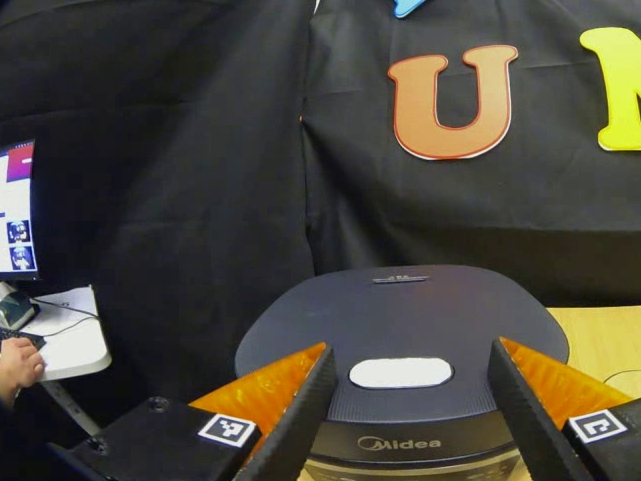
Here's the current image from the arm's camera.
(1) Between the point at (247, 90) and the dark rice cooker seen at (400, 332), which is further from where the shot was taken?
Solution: point at (247, 90)
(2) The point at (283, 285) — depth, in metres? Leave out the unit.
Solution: 0.855
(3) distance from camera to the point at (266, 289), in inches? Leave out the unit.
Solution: 33.3
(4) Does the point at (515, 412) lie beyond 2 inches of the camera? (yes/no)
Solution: yes
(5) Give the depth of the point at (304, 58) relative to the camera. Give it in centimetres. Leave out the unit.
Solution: 79.8
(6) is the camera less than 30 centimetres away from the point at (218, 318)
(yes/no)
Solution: no
